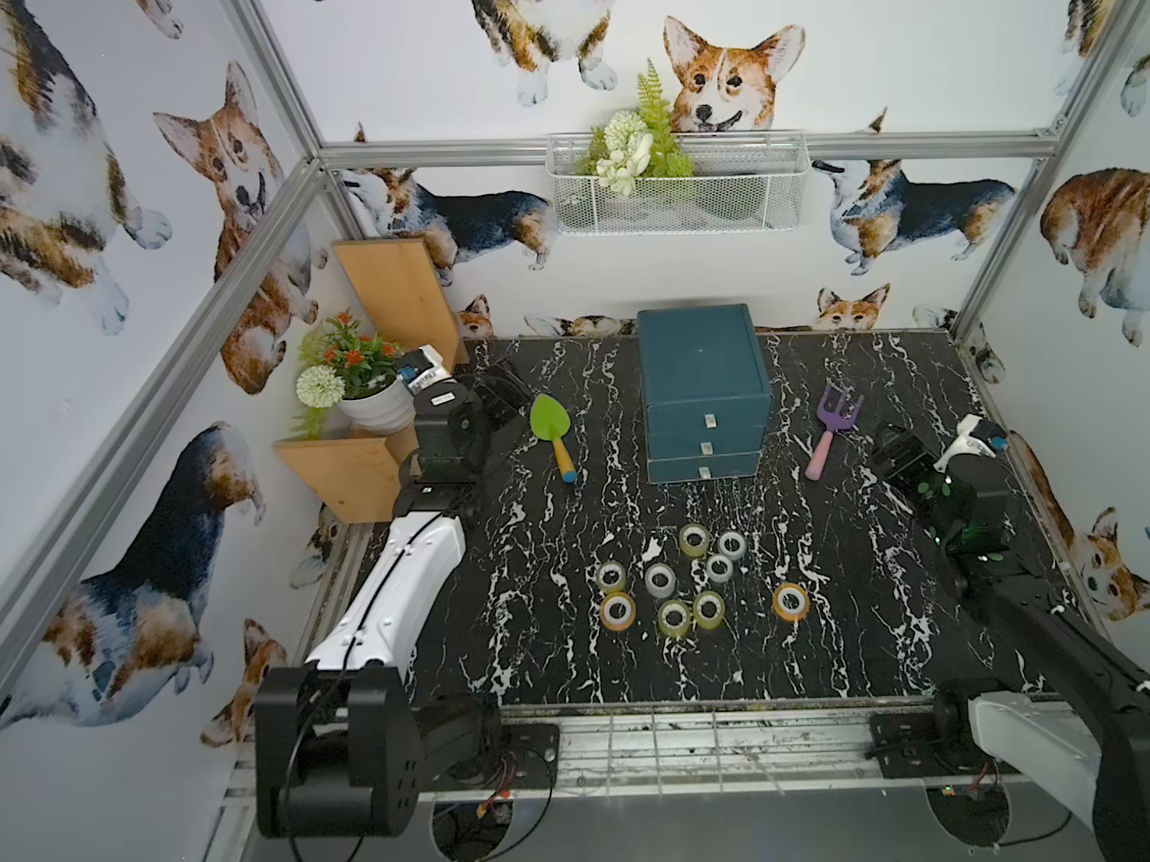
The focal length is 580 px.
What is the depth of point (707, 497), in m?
0.999
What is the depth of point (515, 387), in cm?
75.9
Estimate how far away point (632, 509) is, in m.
0.982
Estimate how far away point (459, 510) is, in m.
0.590
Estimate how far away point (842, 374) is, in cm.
117.5
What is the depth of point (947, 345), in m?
1.231
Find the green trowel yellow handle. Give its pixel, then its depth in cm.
(549, 420), 110.3 cm
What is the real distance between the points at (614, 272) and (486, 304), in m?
0.279
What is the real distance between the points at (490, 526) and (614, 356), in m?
0.426
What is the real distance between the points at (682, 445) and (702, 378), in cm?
12.2
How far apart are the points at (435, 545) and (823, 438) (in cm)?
72.4
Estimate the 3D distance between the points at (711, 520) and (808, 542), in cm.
16.0
